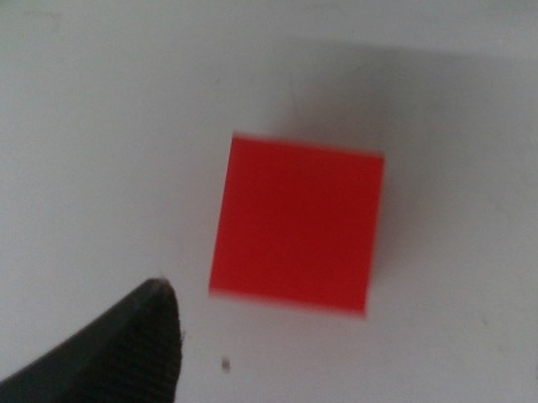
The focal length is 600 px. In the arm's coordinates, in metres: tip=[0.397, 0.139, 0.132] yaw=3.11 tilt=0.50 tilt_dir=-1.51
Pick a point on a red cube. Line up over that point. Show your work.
Red cube: pixel (299, 222)
Where the gripper would land: (360, 294)
Offset right in the image ≈ -0.019 m
Offset up in the image ≈ 0.021 m
Image right, in the arm's axes = (cos(yaw), sin(yaw)) = (cos(3.11), sin(3.11)) = (-1.000, 0.032)
Image up, in the arm's axes = (-sin(yaw), cos(yaw)) = (-0.032, -1.000)
Move = offset right * image right + offset up * image up = -0.019 * (-1.000, 0.032) + 0.021 * (-0.032, -1.000) = (0.018, -0.022) m
New position = tip + move = (0.397, 0.139) + (0.018, -0.022) = (0.415, 0.117) m
Distance to move = sqrt(0.018^2 + (-0.022)^2) = 0.028 m
Lined up to begin with (within 0.02 m)? 0.028 >= 0.02, so no
